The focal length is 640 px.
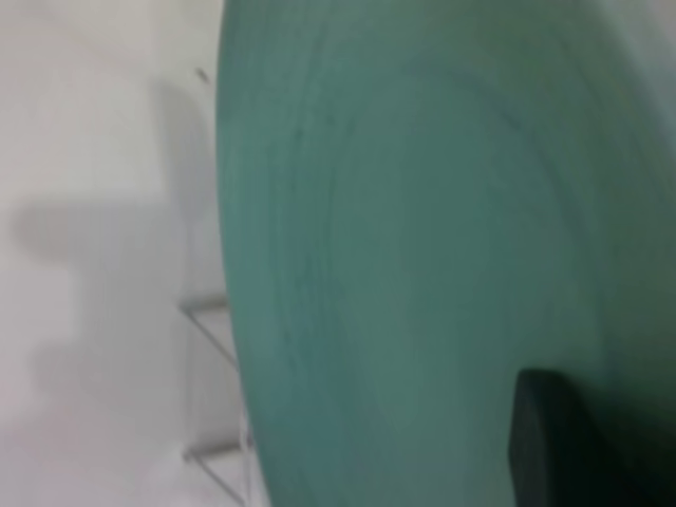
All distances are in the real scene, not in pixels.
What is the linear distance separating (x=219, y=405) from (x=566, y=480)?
302 mm

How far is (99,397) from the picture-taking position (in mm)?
342

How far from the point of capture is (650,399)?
11.2cm

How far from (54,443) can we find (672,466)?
12.16 inches

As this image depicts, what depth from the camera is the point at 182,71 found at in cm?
34.9

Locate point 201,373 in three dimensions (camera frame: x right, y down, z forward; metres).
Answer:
(-0.074, 0.065, 0.364)

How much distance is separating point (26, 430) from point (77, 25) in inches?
8.10

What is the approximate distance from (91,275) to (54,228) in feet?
0.097

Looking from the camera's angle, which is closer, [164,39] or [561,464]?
[561,464]

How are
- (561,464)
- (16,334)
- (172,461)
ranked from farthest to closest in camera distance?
(172,461) > (16,334) > (561,464)

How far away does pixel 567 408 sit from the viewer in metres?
0.107

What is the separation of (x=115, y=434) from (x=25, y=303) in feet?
0.275

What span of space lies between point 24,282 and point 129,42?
134 millimetres

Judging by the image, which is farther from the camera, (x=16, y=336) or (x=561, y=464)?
(x=16, y=336)

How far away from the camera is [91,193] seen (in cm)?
33.3

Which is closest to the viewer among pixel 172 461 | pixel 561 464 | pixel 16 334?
pixel 561 464

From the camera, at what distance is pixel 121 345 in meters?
0.344

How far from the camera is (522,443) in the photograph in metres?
0.118

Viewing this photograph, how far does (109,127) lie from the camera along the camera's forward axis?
1.099 feet

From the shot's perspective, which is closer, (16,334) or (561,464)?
(561,464)

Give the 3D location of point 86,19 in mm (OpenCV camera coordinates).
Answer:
(-124, -121, 327)

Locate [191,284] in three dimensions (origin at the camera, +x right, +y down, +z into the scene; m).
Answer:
(-0.078, 0.014, 0.358)

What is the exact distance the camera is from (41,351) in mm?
328
